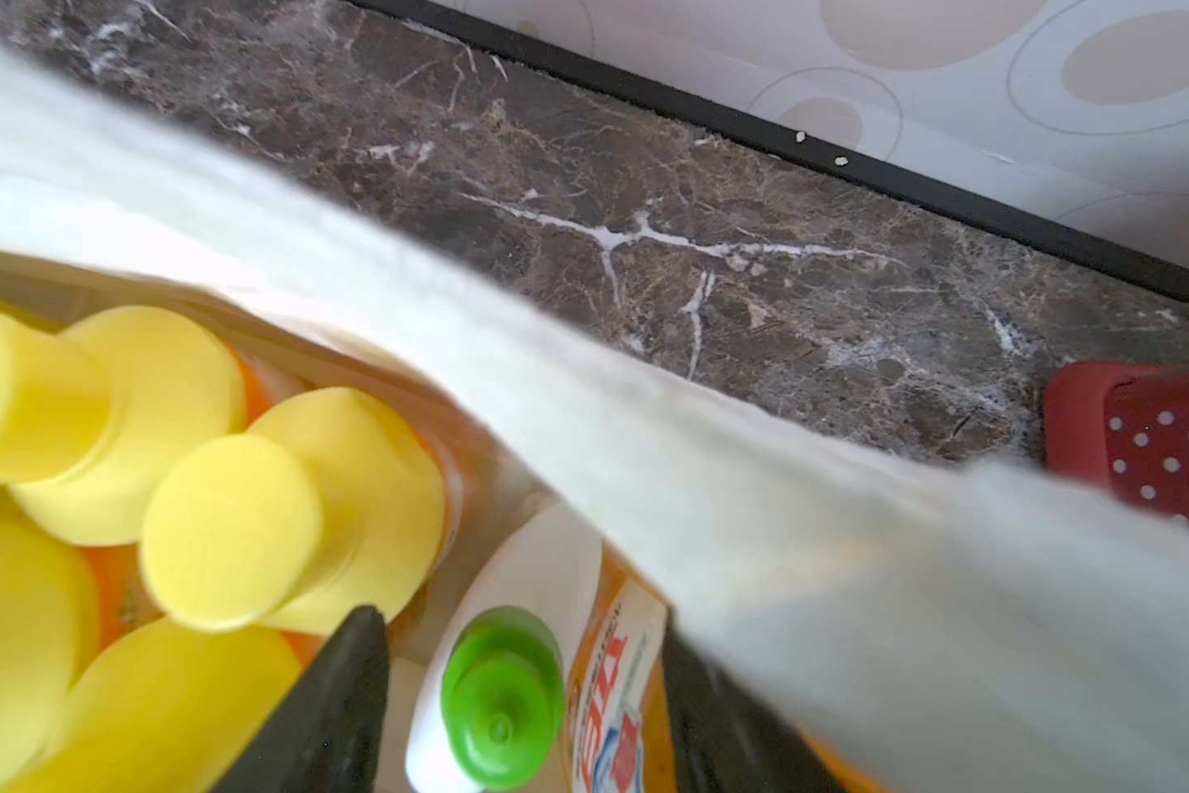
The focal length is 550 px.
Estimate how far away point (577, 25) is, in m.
0.399
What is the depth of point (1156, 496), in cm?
26.4
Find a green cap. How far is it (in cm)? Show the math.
Position in the image: (502, 688)
Opposite edges: (441, 699), (563, 699)
Apparent size = 563 - 441 = 122 px
Physical size: about 2.7 cm
Depth = focal length * physical size / apparent size = 550 * 2.7 / 122 = 12.2 cm
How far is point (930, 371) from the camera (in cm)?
33.9
